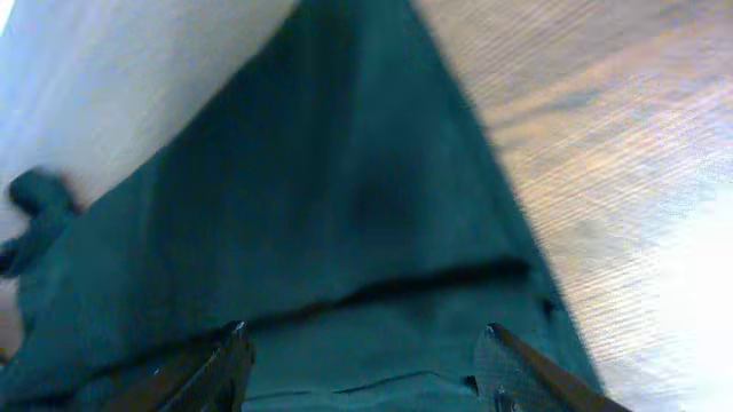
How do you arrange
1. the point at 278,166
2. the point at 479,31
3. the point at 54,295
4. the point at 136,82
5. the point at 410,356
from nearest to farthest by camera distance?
1. the point at 479,31
2. the point at 410,356
3. the point at 278,166
4. the point at 136,82
5. the point at 54,295

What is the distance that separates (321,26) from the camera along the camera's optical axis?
212mm

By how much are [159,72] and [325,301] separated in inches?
8.72

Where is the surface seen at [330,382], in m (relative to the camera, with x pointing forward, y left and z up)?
(0.226, 0.020, -0.109)

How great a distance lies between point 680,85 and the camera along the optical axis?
139mm

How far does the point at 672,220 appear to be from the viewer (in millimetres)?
144

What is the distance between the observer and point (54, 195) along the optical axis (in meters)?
0.38

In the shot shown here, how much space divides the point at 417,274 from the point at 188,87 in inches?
8.48

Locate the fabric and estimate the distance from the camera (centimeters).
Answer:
(332, 218), 22.0 centimeters

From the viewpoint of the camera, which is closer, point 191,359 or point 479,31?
point 191,359

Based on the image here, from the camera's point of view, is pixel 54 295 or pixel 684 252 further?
pixel 54 295

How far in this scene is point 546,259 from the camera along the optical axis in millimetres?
167

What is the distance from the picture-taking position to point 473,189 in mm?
180

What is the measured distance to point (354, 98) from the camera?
206mm

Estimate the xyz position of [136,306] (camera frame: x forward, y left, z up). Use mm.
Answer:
(326, 200, -90)

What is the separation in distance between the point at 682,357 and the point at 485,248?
3.35 inches

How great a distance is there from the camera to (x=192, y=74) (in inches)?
10.64

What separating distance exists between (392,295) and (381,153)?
0.254ft
